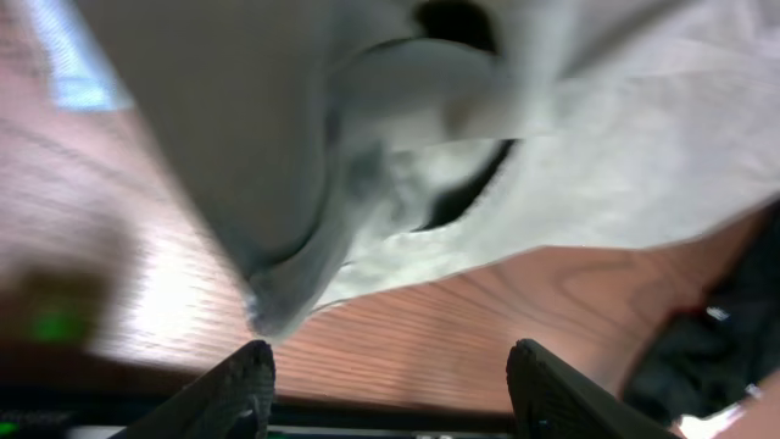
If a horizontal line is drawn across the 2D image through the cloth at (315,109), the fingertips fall below it.
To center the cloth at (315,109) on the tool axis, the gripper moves 3.8 cm left and 3.5 cm up.
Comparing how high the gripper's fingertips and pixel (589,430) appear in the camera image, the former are higher.
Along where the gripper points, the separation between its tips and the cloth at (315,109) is 13.1 cm.
